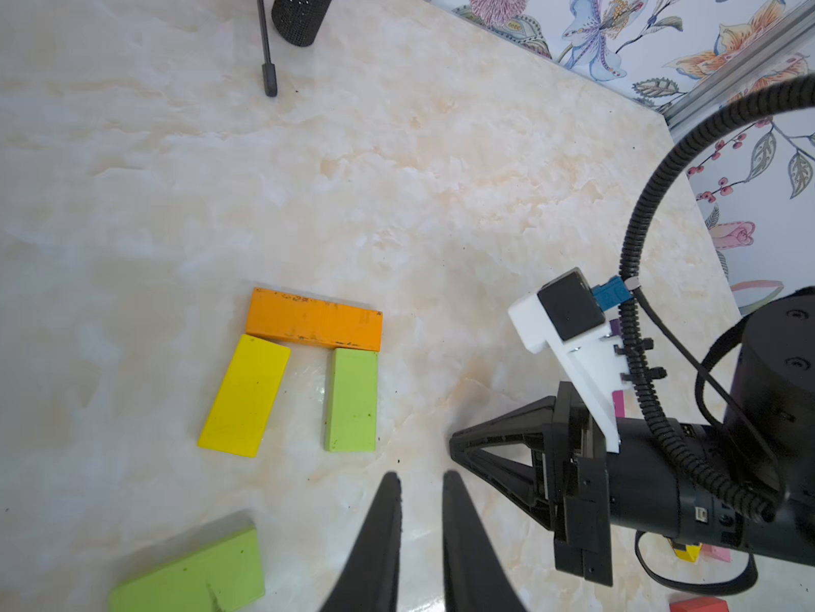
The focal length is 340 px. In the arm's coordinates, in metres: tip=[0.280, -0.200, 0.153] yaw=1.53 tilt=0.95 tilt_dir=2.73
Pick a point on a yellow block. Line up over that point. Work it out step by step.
Yellow block: pixel (245, 396)
Spot straight below the gripper: (321, 468)
Error right in the picture ≈ -0.050 m
Error up in the picture ≈ 0.037 m
Picture right, in the arm's axes = (cos(yaw), sin(yaw)) = (cos(1.53), sin(1.53)) = (0.041, 0.999)
Picture up, in the arm's axes = (-sin(yaw), cos(yaw)) = (-0.999, 0.041)
Move = error right * picture right + error up * picture up = -0.050 * (0.041, 0.999) + 0.037 * (-0.999, 0.041) = (-0.039, -0.048) m
Target = tip + move = (0.280, -0.200) + (-0.039, -0.048) = (0.241, -0.248) m
Distance to move = sqrt((-0.039)^2 + (-0.048)^2) = 0.062 m
Lined up already (within 0.02 m)? 0.062 >= 0.02, so no
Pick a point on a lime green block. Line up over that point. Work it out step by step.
Lime green block: pixel (352, 401)
Spot straight below the gripper: (321, 468)
Error right in the picture ≈ 0.012 m
Error up in the picture ≈ 0.038 m
Picture right, in the arm's axes = (cos(yaw), sin(yaw)) = (cos(1.53), sin(1.53)) = (0.041, 0.999)
Picture up, in the arm's axes = (-sin(yaw), cos(yaw)) = (-0.999, 0.041)
Move = error right * picture right + error up * picture up = 0.012 * (0.041, 0.999) + 0.038 * (-0.999, 0.041) = (-0.037, 0.014) m
Target = tip + move = (0.280, -0.200) + (-0.037, 0.014) = (0.243, -0.186) m
Distance to move = sqrt((-0.037)^2 + 0.014^2) = 0.040 m
Lined up already (within 0.02 m)? 0.040 >= 0.02, so no
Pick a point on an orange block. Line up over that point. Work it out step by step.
Orange block: pixel (315, 320)
Spot straight below the gripper: (321, 468)
Error right in the picture ≈ -0.015 m
Error up in the picture ≈ 0.085 m
Picture right, in the arm's axes = (cos(yaw), sin(yaw)) = (cos(1.53), sin(1.53)) = (0.041, 0.999)
Picture up, in the arm's axes = (-sin(yaw), cos(yaw)) = (-0.999, 0.041)
Move = error right * picture right + error up * picture up = -0.015 * (0.041, 0.999) + 0.085 * (-0.999, 0.041) = (-0.086, -0.011) m
Target = tip + move = (0.280, -0.200) + (-0.086, -0.011) = (0.194, -0.211) m
Distance to move = sqrt((-0.086)^2 + (-0.011)^2) = 0.087 m
Lined up already (within 0.02 m)? 0.087 >= 0.02, so no
